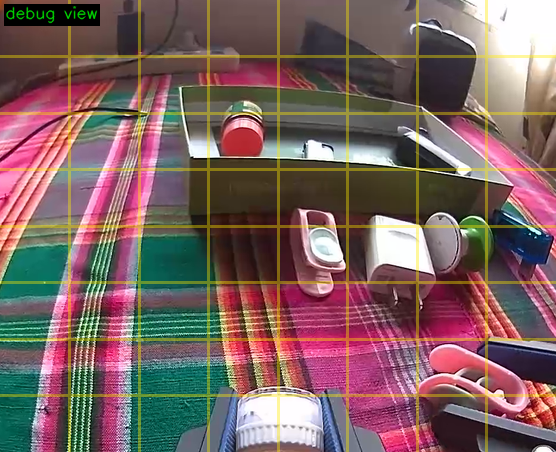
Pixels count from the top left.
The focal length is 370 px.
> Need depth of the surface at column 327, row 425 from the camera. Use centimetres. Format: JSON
{"answer_cm": 9.0}
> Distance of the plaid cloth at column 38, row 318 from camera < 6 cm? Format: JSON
{"answer": false}
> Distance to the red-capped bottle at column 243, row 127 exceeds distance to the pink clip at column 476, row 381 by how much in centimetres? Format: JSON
{"answer_cm": 10.9}
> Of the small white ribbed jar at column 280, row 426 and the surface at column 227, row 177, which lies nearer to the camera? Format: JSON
{"answer": "small white ribbed jar at column 280, row 426"}
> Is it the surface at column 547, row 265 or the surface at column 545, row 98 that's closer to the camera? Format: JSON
{"answer": "surface at column 547, row 265"}
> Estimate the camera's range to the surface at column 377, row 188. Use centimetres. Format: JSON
{"answer_cm": 21.9}
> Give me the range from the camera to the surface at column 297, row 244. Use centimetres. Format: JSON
{"answer_cm": 18.0}
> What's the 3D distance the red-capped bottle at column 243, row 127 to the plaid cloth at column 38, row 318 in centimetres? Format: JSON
{"answer_cm": 16.6}
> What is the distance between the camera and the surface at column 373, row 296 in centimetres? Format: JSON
{"answer_cm": 17.3}
